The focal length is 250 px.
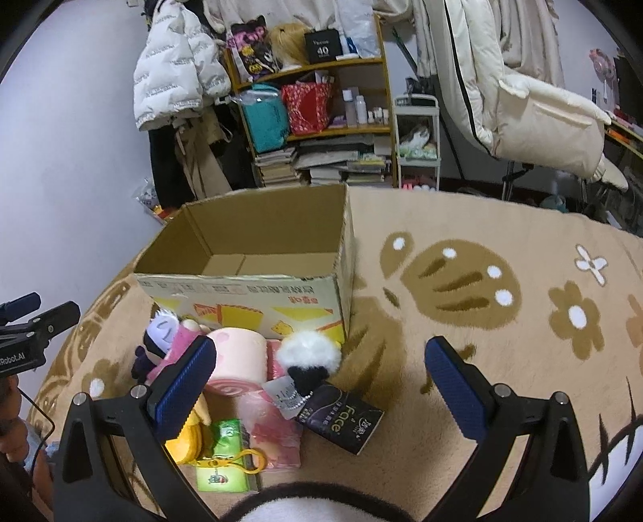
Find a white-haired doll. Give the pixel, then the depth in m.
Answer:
[154, 337], 0.243 m

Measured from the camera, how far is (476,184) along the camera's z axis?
115.5 cm

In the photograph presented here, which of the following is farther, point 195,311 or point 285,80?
point 285,80

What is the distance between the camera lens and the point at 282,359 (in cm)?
21.7

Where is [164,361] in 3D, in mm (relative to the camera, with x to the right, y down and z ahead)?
(-167, 102, 213)

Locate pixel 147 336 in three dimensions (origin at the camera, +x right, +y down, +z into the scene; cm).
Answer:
(-21.7, 8.8, 24.6)

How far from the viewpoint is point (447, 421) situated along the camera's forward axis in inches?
6.81

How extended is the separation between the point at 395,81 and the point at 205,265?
1.216 metres

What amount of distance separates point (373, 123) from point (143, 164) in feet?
4.061

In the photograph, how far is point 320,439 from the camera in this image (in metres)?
0.188

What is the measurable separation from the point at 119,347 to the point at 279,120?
105.9 cm

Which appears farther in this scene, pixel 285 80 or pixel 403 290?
pixel 285 80

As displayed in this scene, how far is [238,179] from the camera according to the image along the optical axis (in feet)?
4.097

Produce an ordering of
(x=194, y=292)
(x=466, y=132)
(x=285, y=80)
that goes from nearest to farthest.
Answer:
(x=194, y=292) → (x=466, y=132) → (x=285, y=80)

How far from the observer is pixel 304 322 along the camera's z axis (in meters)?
0.231

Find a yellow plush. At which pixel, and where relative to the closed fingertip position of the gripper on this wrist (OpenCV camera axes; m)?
[188, 437], offset (-0.112, 0.107, 0.020)

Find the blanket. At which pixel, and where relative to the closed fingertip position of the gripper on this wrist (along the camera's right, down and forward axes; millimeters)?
[502,329], offset (205, 35, 90)

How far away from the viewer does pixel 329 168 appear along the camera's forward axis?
1.143 m

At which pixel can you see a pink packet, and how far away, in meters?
(273, 430), 0.180 meters

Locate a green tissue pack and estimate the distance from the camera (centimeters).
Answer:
[224, 437], 17.4 centimeters

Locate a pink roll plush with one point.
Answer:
(237, 361)

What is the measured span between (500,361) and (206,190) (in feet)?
4.478

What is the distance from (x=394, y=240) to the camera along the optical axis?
1.194ft
